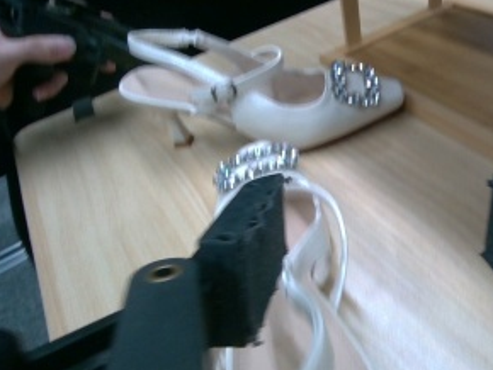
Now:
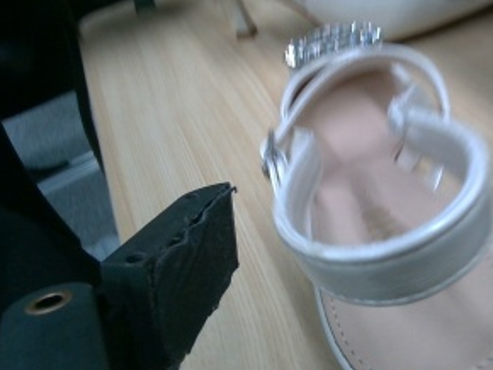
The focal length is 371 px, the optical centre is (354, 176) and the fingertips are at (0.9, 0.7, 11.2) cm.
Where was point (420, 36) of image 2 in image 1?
[337, 140]
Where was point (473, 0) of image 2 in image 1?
[378, 110]
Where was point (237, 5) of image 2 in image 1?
[173, 120]
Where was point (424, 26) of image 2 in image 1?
[339, 133]
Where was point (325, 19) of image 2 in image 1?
[252, 133]
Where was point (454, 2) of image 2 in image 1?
[362, 113]
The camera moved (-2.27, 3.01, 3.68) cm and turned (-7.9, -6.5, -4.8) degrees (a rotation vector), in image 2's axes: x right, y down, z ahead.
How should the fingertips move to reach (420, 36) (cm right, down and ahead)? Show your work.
Same point in image 1: (337, 140)
Lens distortion: small
Without the rotation = (337, 140) rotated by (7.9, 6.5, 4.8) degrees = (385, 88)
Disparity in y = 88 - 36 = 52 px
Pixels from centre = 88 - 176 = -88 px
Depth = (focal length * move down - pixels from centre * move ahead) / disparity = (371 * 3.01 - (-88) * 3.68) / 52 = (1116.71 - (-323.84)) / 52 = 1440.55 / 52 = 27.7 cm
Right of the camera = (x - centre x) * depth / focal length = (420 - 354) * 27.7 / 371 = 4.9 cm
Down from the camera = (y - centre y) * depth / focal length = (36 - 176) * 27.7 / 371 = -10.5 cm
From the fingertips = (right, down, depth) - fingertips = (4.9, -10.5, 27.7) - (0.9, 0.7, 11.2) = (4.0, -11.2, 16.5) cm
Between the fingers? no
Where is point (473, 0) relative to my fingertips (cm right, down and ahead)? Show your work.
Same point in image 1: (378, 110)
Lens distortion: small
Without the rotation = (378, 110) rotated by (7.9, 6.5, 4.8) degrees = (430, 58)
Disparity in y = 58 - 0 = 58 px
Pixels from centre = 58 - 176 = -118 px
Depth = (focal length * move down - pixels from centre * move ahead) / disparity = (371 * 3.01 - (-118) * 3.68) / 58 = (1116.71 - (-434.24)) / 58 = 1550.95 / 58 = 26.7 cm
Right of the camera = (x - centre x) * depth / focal length = (473 - 354) * 26.7 / 371 = 8.6 cm
Down from the camera = (y - centre y) * depth / focal length = (0 - 176) * 26.7 / 371 = -12.7 cm
From the fingertips = (right, down, depth) - fingertips = (8.6, -12.7, 26.7) - (0.9, 0.7, 11.2) = (7.7, -13.4, 15.5) cm
Between the fingers? no
